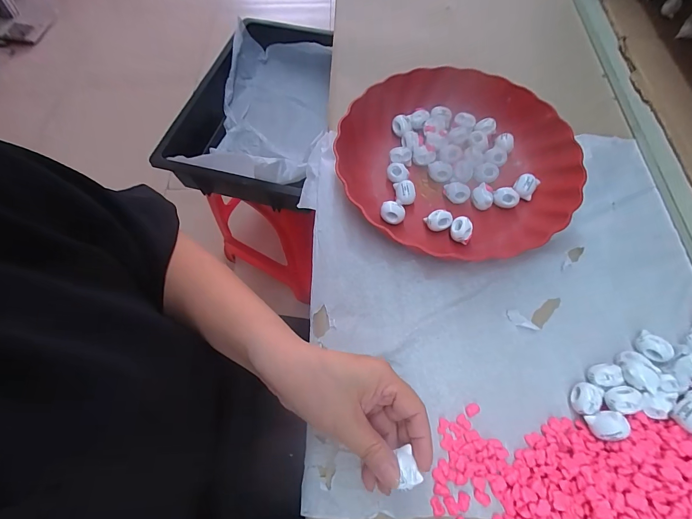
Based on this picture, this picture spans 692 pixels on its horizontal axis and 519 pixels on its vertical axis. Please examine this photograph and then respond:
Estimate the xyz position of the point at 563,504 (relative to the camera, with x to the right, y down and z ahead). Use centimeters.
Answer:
(15.4, 17.3, 24.2)

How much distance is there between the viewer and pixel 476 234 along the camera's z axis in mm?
356

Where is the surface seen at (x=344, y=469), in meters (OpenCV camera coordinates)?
(-0.001, 0.164, 0.268)

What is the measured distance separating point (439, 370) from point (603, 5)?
58.9 centimetres

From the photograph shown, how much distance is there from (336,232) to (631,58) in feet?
1.524

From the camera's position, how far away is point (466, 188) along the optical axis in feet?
1.183

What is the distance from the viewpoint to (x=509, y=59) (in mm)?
708

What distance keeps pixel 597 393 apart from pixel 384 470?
188 millimetres

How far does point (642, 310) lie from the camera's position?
0.321m

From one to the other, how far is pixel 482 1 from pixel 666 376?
75.3 cm

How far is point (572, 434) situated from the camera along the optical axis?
27.3cm

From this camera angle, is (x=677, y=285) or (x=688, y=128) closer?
(x=677, y=285)

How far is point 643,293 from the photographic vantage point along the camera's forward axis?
0.328m

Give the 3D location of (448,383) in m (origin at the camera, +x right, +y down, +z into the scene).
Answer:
(0.089, 0.107, 0.297)

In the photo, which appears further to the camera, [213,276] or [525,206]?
[525,206]

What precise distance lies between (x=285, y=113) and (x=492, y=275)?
0.677 m

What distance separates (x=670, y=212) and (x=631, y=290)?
0.117 m

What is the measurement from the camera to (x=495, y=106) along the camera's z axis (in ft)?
1.315

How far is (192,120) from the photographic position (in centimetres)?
74.9

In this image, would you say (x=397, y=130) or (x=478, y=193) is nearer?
(x=478, y=193)

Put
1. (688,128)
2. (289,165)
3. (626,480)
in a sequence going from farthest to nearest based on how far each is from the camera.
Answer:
(289,165)
(688,128)
(626,480)

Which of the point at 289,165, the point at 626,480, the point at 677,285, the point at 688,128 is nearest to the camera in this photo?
the point at 626,480

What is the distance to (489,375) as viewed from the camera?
301 mm
